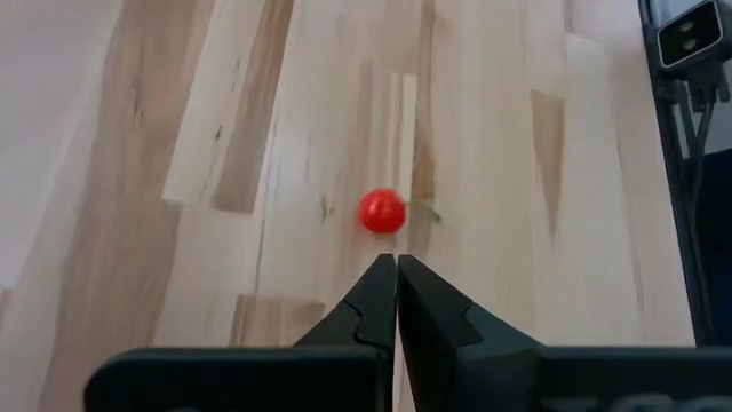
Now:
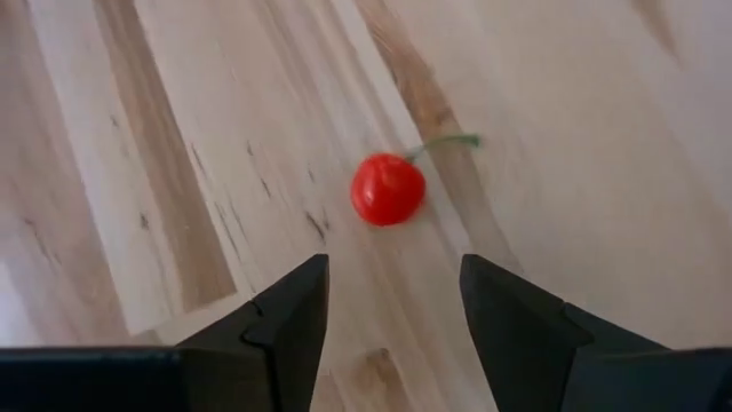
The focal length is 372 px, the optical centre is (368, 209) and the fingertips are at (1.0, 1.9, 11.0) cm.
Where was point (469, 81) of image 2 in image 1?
[451, 185]
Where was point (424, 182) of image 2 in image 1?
[404, 221]
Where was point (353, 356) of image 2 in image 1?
[303, 298]
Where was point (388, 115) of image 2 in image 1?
[399, 175]
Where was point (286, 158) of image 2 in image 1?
[328, 161]
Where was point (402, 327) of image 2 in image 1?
[341, 297]
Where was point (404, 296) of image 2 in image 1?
[352, 279]
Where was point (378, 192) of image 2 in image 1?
[378, 210]
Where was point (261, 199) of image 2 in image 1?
[300, 173]
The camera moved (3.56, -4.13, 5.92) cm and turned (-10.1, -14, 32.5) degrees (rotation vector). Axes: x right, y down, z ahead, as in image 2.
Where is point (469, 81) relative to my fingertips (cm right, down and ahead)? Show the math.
Match in image 1: (451, 185)
Lens distortion: small
Corrected for the turn = (451, 185) rotated by (10.1, 14, -32.5) degrees = (505, 42)
Parallax in y = 42 - 81 = -39 px
Pixels from centre = 42 - 209 = -167 px
Depth = (focal length × move down - pixels from centre × move ahead) / parallax = (372 × (-4.13) - (-167) × 5.92) / (-39) = (-1536.36 - (-988.64)) / (-39) = -547.72 / (-39) = 14.0 cm
Right of the camera = (x - centre x) × depth / focal length = (469 - 368) × 14.0 / 372 = 3.8 cm
Down from the camera = (y - centre y) × depth / focal length = (81 - 209) × 14.0 / 372 = -4.8 cm
Offset = (right, down, depth) - fingertips = (3.8, -4.8, 14.0) - (1.0, 1.9, 11.0) = (2.8, -6.7, 3.0) cm
Would closing now pinch that exact spot? no
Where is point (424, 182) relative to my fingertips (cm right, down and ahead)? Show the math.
Match in image 1: (404, 221)
Lens distortion: small
Corrected for the turn = (404, 221) rotated by (10.1, 14, -32.5) degrees = (478, 108)
Parallax in y = 108 - 182 = -74 px
Pixels from centre = 108 - 209 = -101 px
Depth = (focal length × move down - pixels from centre × move ahead) / parallax = (372 × (-4.13) - (-101) × 5.92) / (-74) = (-1536.36 - (-597.92)) / (-74) = -938.44 / (-74) = 12.7 cm
Right of the camera = (x - centre x) × depth / focal length = (424 - 368) × 12.7 / 372 = 1.9 cm
Down from the camera = (y - centre y) × depth / focal length = (182 - 209) × 12.7 / 372 = -0.9 cm
Offset = (right, down, depth) - fingertips = (1.9, -0.9, 12.7) - (1.0, 1.9, 11.0) = (0.9, -2.8, 1.7) cm
Would closing now pinch that exact spot? no
